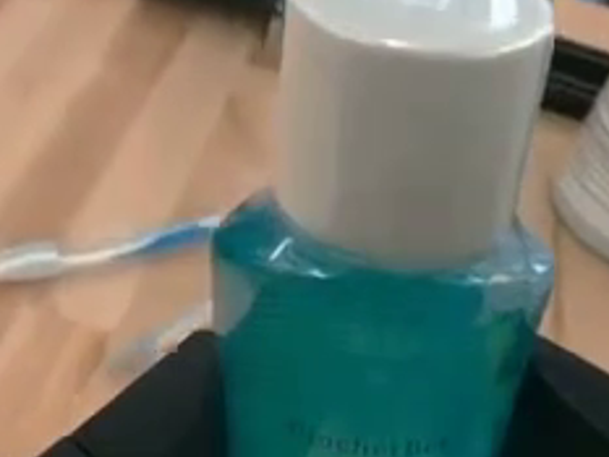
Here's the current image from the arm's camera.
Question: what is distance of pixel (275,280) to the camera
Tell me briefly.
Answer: About 0.079 metres.

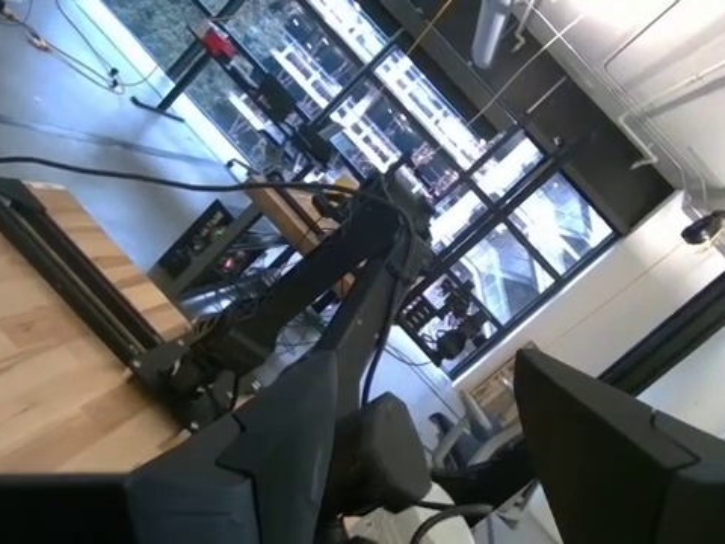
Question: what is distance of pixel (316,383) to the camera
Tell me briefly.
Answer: About 0.086 metres.

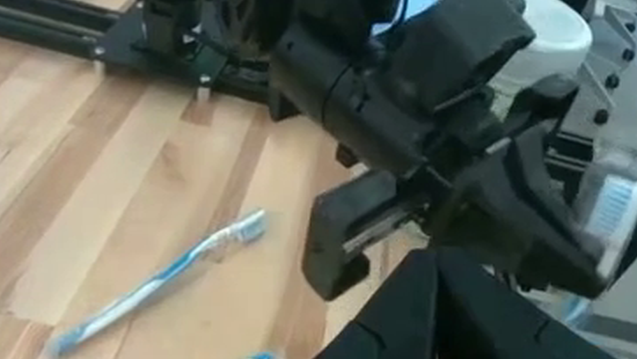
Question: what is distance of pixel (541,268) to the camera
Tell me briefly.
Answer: About 0.246 metres.

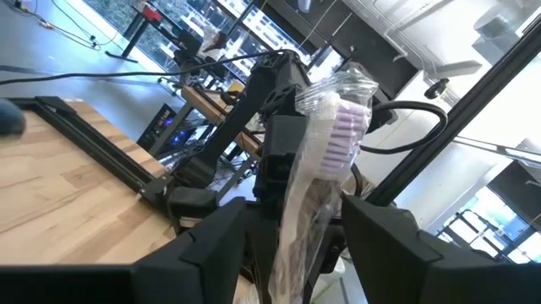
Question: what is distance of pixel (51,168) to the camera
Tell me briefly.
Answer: About 0.515 metres.

